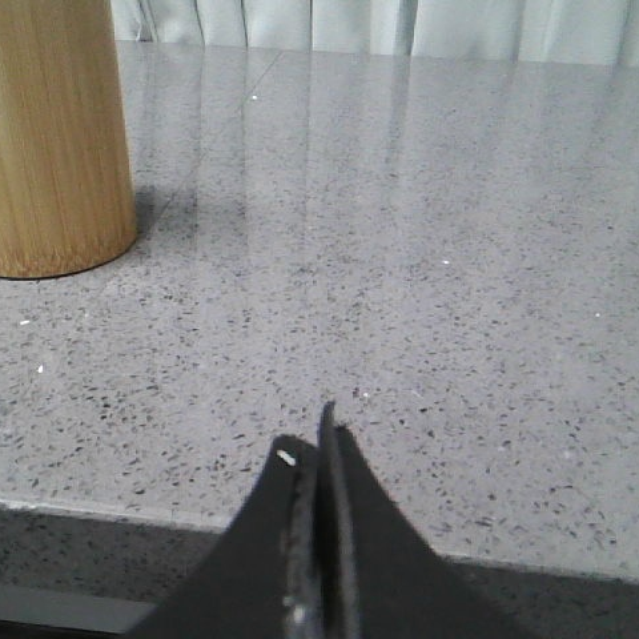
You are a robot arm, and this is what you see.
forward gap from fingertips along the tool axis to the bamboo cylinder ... 0.16 m
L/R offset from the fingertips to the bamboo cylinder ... Left: 0.11 m
